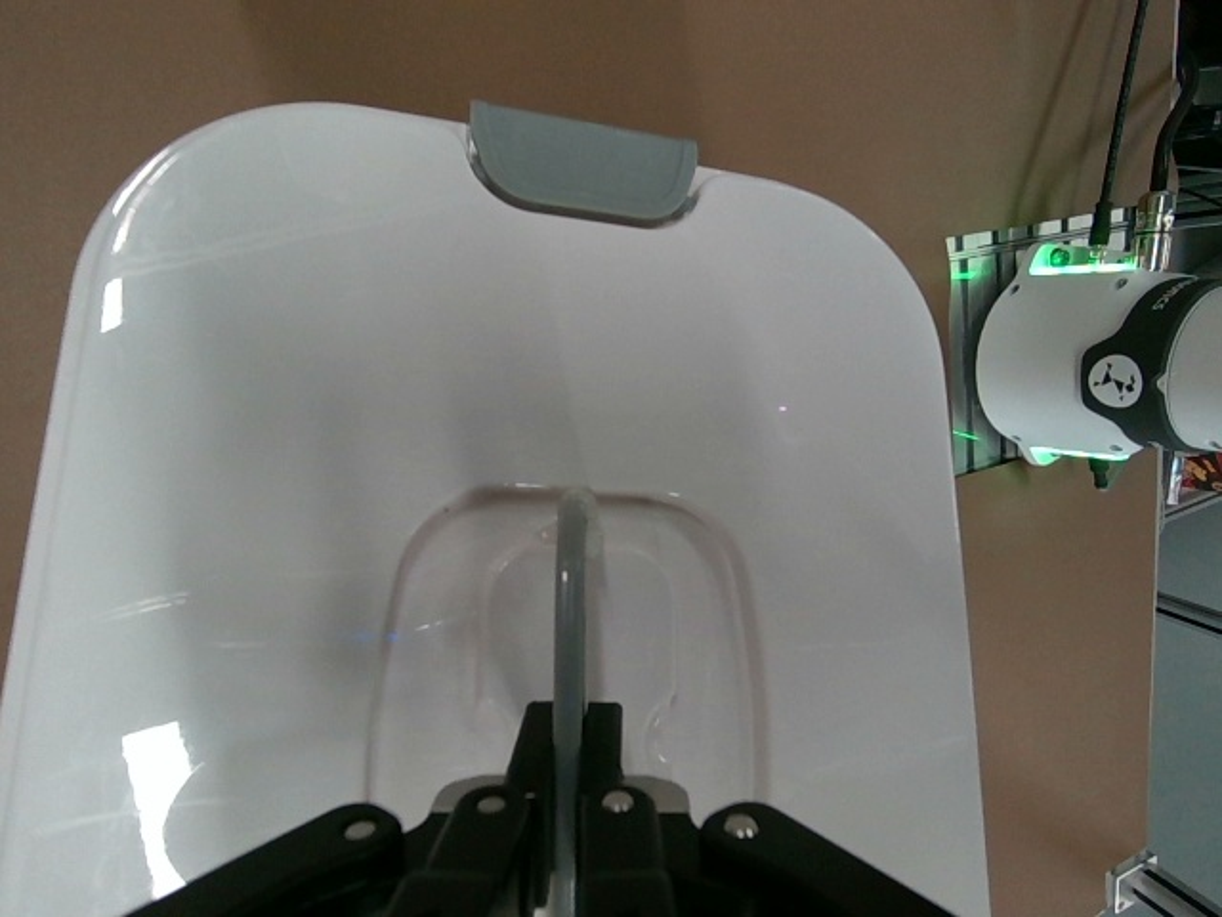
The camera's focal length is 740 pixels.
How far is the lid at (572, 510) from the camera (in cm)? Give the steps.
Real size ≈ 23.8 cm
Edges: (33, 510), (955, 510)
Apparent size = 955 − 33 = 922 px
Distance = focal length × real size ÷ apparent size = 740 × 23.8 ÷ 922 = 19.1 cm
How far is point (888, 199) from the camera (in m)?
0.546
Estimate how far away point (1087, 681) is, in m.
0.743
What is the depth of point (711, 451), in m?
0.219
